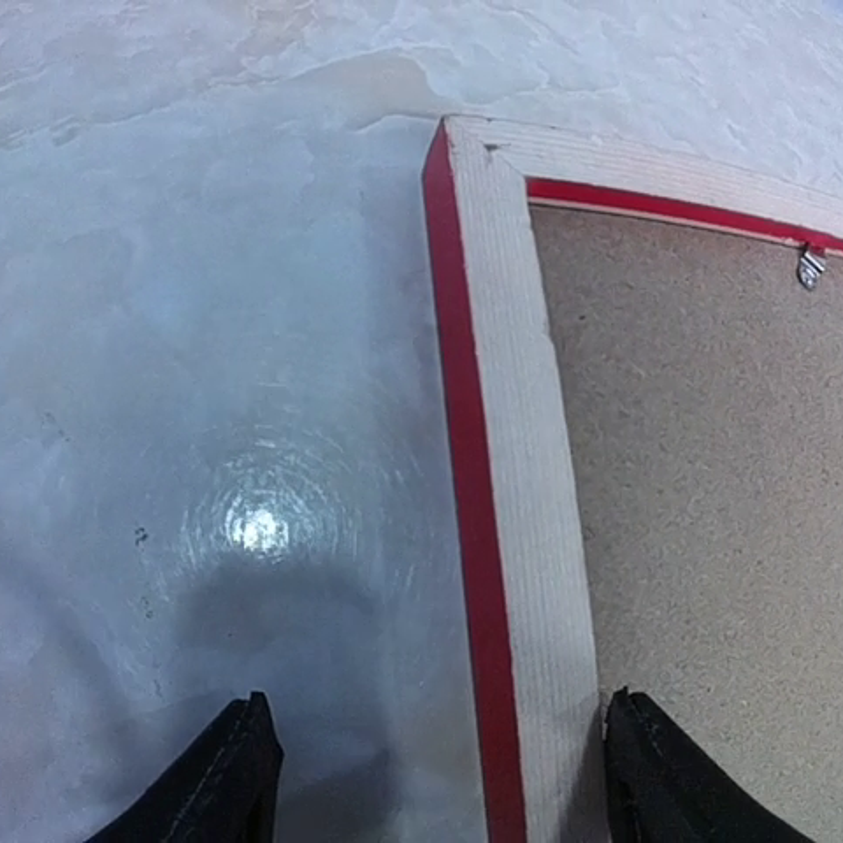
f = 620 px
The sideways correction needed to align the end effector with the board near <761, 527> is 75 mm to the right.
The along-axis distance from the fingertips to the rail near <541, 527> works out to 20 mm.
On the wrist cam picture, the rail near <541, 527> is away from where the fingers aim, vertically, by 28 mm up.
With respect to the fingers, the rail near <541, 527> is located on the right.
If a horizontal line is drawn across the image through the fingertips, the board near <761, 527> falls above it.
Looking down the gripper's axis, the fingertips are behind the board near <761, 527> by 40 mm.
